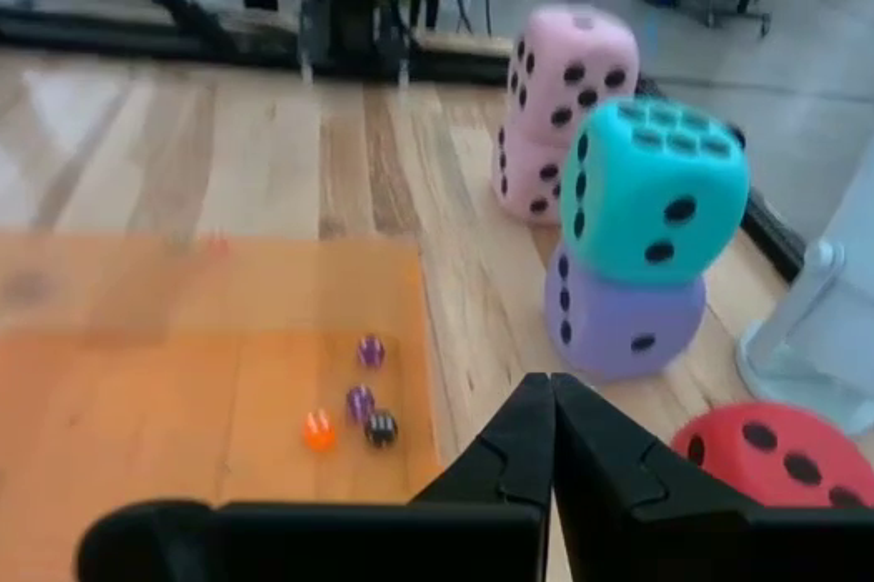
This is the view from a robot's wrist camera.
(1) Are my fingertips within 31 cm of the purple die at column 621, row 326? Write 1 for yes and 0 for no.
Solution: 1
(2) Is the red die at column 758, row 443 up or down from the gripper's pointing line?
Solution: In the gripper frame, pointing straight at the red die at column 758, row 443 requires the gripper to move down.
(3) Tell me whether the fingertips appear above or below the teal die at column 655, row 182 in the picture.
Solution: In the picture, the fingertips are below the teal die at column 655, row 182.
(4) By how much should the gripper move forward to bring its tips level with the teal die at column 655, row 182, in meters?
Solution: 0.173 m forward.
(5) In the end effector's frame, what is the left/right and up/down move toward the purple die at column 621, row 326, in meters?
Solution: The gripper should go 0.063 m to the right and 0.074 m down.
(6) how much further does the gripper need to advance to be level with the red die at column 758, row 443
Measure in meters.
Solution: Estimated 0.115 m.
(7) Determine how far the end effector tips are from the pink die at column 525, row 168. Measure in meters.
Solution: The gap is 0.360 m.
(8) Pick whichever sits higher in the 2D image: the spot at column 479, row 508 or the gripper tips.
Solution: The gripper tips are higher in the 2D image.
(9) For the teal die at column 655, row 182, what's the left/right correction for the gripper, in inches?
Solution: About 2.6 in to the right, I think.
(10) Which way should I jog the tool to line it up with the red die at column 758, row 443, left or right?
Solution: Going by the photo, right.
